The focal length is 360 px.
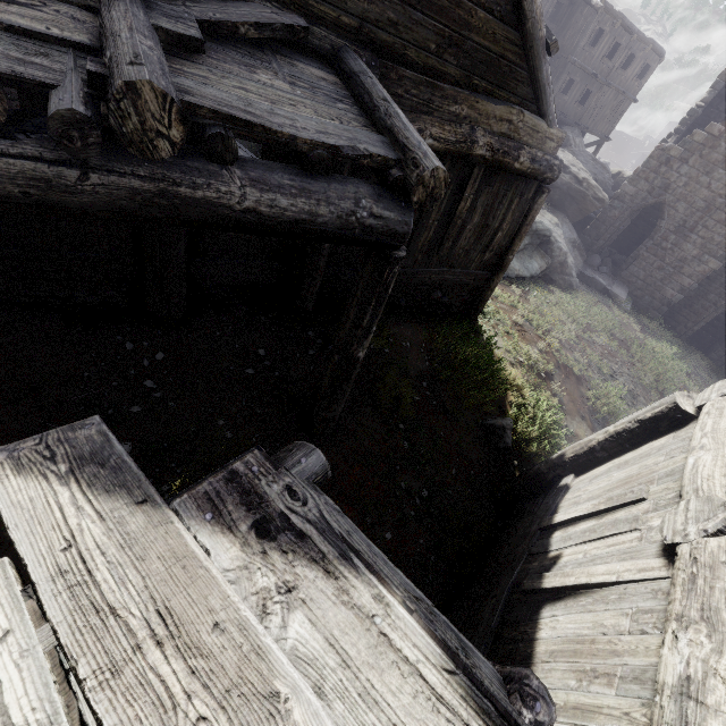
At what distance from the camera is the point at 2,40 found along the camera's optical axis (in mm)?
2078

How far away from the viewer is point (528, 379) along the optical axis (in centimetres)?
926

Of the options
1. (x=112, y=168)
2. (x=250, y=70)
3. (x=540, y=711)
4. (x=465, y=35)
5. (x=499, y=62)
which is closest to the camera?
(x=540, y=711)

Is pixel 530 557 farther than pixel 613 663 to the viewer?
Yes

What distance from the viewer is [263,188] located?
281 centimetres

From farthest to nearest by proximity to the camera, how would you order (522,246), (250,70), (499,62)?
(522,246) > (499,62) > (250,70)

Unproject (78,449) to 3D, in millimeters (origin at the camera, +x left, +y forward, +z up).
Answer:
(1388, 1773, -424)

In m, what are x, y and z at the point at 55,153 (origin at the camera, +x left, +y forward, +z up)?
(1.82, 2.14, 1.24)

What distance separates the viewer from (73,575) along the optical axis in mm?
1350

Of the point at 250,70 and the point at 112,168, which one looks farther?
the point at 250,70

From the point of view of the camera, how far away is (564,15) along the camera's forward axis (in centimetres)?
2406

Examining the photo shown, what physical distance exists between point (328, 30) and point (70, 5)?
2660mm

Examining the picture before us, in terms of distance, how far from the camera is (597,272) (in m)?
20.1

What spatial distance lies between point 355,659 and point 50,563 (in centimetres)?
120

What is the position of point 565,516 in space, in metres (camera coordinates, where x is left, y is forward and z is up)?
(-2.66, 4.76, -2.02)

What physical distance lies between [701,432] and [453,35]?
18.2 ft

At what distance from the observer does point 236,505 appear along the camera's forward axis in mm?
1694

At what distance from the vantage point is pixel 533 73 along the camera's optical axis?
5.39m

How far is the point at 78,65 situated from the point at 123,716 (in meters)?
3.28

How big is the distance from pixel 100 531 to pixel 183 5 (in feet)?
13.5

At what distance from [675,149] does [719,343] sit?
1197 cm

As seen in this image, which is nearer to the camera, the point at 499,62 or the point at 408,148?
the point at 408,148

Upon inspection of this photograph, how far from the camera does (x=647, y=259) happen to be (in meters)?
19.3
